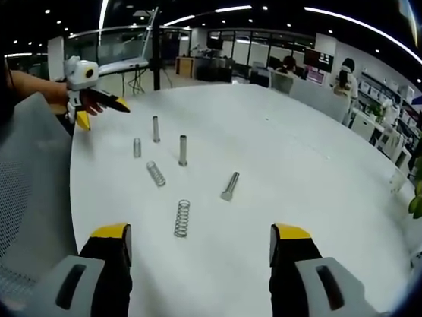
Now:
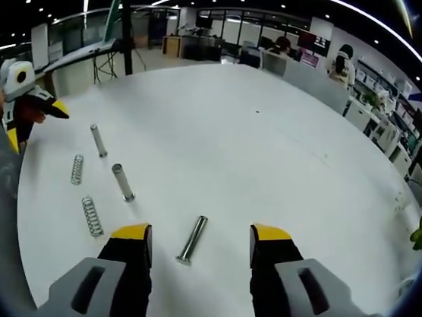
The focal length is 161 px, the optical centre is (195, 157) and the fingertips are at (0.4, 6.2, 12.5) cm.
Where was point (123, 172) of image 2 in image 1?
[186, 142]
